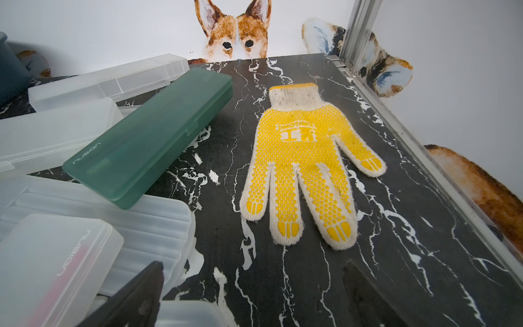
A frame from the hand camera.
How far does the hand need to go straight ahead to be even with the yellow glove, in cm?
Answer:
12.0cm
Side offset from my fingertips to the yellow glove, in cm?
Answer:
Right by 5.3cm
